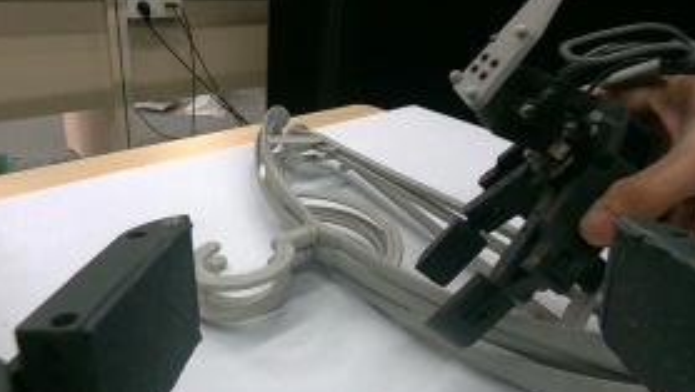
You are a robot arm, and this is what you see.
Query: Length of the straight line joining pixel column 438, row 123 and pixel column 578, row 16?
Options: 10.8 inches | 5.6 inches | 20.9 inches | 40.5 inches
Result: 20.9 inches
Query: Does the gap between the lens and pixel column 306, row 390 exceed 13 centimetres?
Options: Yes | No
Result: Yes
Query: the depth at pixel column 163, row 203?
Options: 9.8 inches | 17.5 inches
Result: 17.5 inches
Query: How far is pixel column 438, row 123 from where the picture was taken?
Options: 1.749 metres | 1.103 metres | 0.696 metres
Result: 0.696 metres
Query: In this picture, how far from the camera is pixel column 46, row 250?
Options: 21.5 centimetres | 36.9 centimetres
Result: 36.9 centimetres
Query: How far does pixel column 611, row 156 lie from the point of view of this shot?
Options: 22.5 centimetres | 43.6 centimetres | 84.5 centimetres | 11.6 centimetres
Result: 22.5 centimetres
